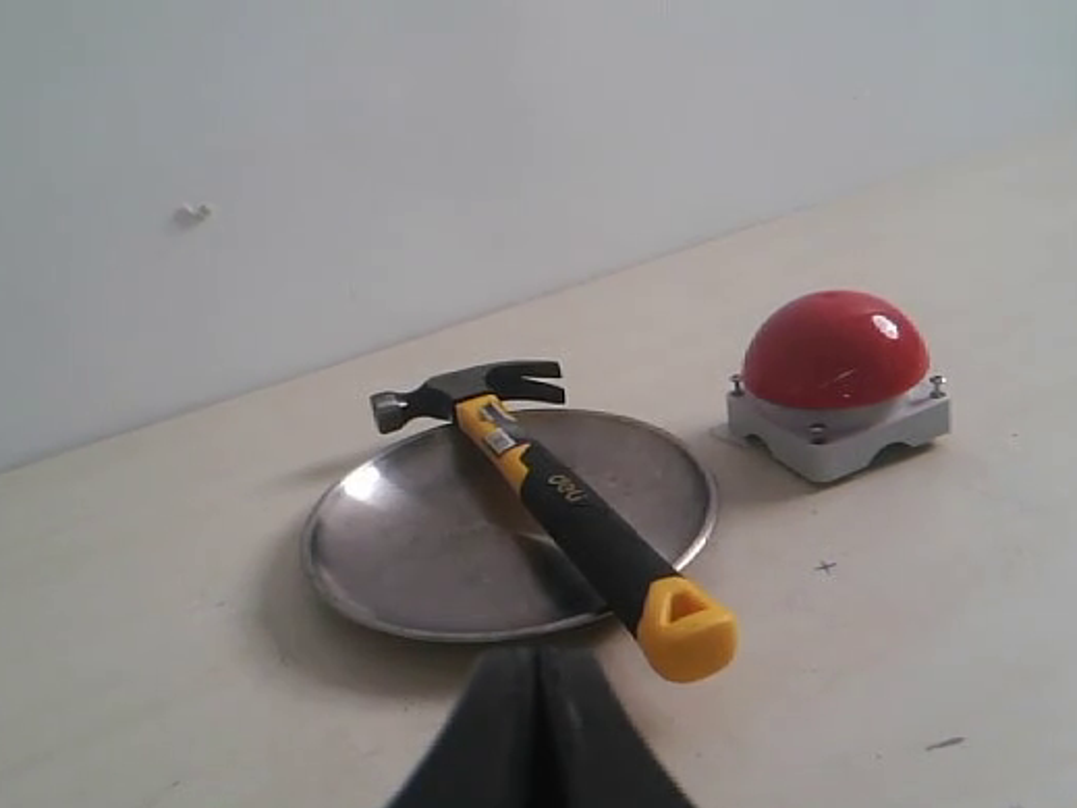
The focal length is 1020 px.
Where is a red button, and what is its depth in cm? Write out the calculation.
Location: (835, 347)
Opposite edges: (748, 349), (926, 349)
Span in the image = 926 - 748 = 178 px
True span: about 8.8 cm
Distance from the camera = focal length * true span / span in the image = 1020 * 8.8 / 178 = 50.4 cm
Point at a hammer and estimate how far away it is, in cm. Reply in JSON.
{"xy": [683, 628], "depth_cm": 35.9}
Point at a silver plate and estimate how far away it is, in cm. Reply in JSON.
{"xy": [424, 549], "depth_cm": 50.6}
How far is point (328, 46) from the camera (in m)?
0.649
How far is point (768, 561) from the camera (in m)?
0.467
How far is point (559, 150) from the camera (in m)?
0.755
